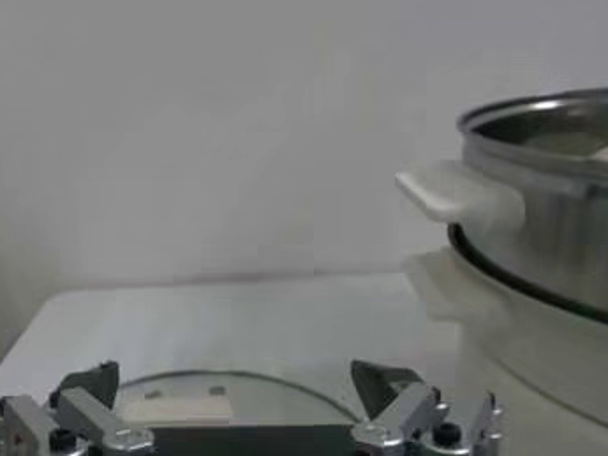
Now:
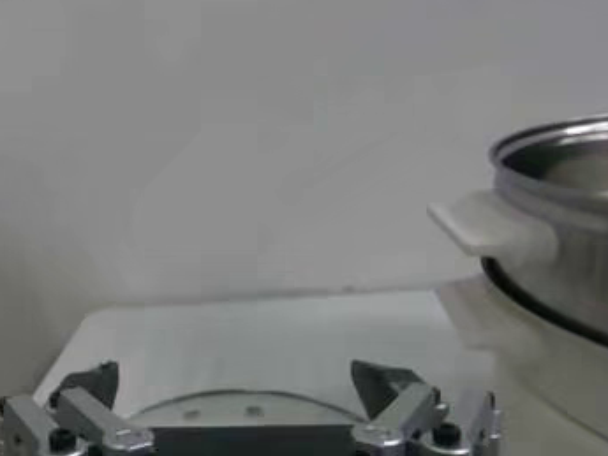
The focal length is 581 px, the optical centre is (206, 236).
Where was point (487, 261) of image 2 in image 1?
[454, 230]
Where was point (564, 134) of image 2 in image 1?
[533, 109]
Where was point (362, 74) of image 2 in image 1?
[332, 52]
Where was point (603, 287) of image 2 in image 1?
[571, 252]
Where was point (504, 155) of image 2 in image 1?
[473, 126]
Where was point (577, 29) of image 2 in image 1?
[546, 9]
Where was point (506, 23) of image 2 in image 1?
[477, 2]
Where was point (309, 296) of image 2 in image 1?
[277, 278]
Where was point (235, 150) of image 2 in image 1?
[203, 128]
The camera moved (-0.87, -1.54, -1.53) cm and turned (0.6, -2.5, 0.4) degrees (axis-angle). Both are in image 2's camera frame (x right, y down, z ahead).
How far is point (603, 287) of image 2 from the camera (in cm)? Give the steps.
Same point in image 1: (571, 252)
Lens distortion: small
Without the rotation = (571, 252) rotated by (-0.6, 2.5, -0.4) degrees = (608, 256)
Shift in y = 256 − 287 = -31 px
Pixels from centre = 256 − 236 = 20 px
Depth = (focal length × move down − pixels from centre × move ahead) ÷ shift = (581 × (-1.54) − 20 × (-1.53)) ÷ (-31) = (-894.74 − (-30.6)) ÷ (-31) = -864.14 ÷ (-31) = 27.9 cm
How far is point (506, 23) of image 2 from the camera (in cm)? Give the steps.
Same point in image 1: (477, 2)
Lens distortion: small
Without the rotation = (477, 2) rotated by (-0.6, 2.5, -0.4) degrees = (506, 2)
Shift in y = 2 − 23 = -21 px
Pixels from centre = 2 − 236 = -234 px
Depth = (focal length × move down − pixels from centre × move ahead) ÷ shift = (581 × (-1.54) − (-234) × (-1.53)) ÷ (-21) = (-894.74 − 358.02) ÷ (-21) = -1252.76 ÷ (-21) = 59.7 cm
